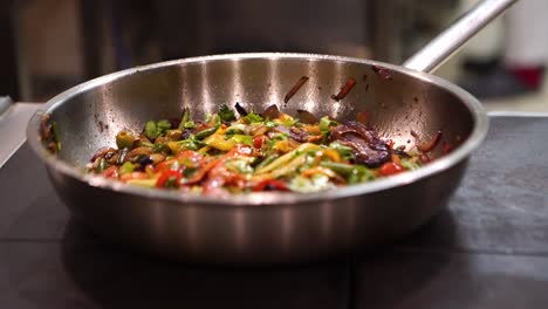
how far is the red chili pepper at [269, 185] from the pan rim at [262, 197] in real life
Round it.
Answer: Close to 7cm.
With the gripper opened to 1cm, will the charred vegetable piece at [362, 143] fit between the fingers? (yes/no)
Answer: no
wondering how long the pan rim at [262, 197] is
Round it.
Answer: Best guess, 26cm.
